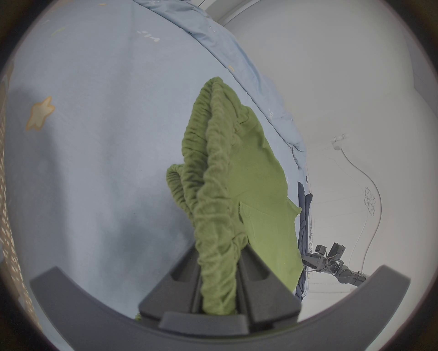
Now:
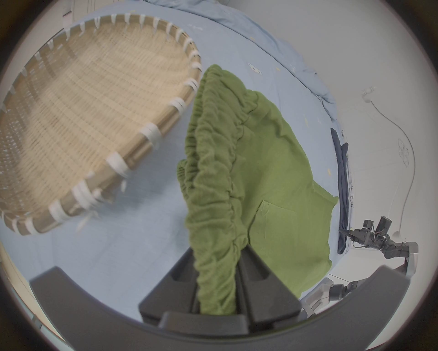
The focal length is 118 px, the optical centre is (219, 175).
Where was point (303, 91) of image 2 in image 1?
[276, 144]
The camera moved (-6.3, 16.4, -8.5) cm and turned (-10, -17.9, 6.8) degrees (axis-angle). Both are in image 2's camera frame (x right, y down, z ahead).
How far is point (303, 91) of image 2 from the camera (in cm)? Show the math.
In image 1: (276, 144)
Lens distortion: too large to triangulate
Estimated depth ≈ 40.7 cm
